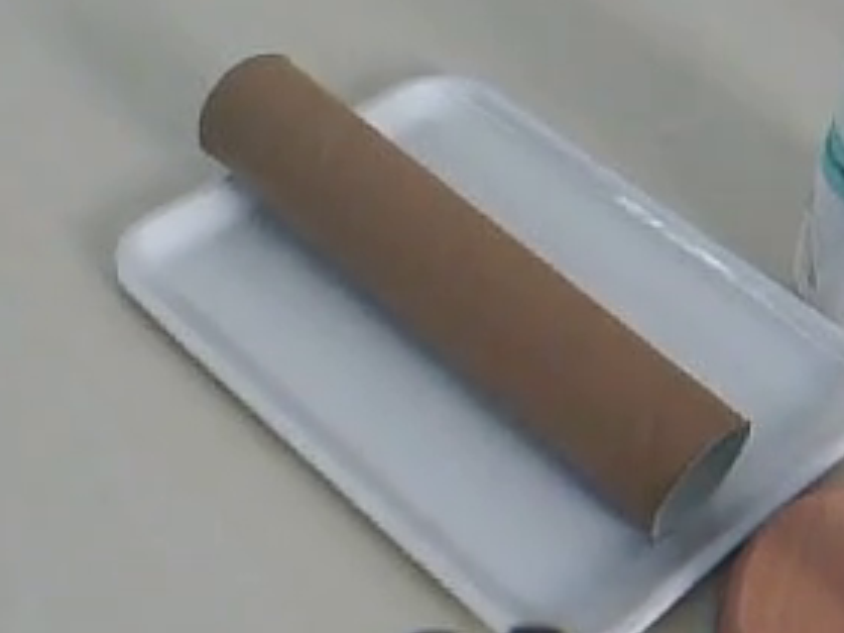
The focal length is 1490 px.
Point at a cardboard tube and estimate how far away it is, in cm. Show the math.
Pixel: (588, 389)
Edges: (421, 341), (510, 234)
Apparent size = √((510 − 421)² + (341 − 234)²) = 139 px
Real size ≈ 5.1 cm
Depth = focal length × real size ÷ apparent size = 1490 × 5.1 ÷ 139 = 54.7 cm
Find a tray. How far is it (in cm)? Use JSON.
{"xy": [500, 525], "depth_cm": 51.2}
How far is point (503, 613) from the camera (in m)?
0.483
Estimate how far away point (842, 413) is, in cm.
55.5
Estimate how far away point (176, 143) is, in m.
0.642
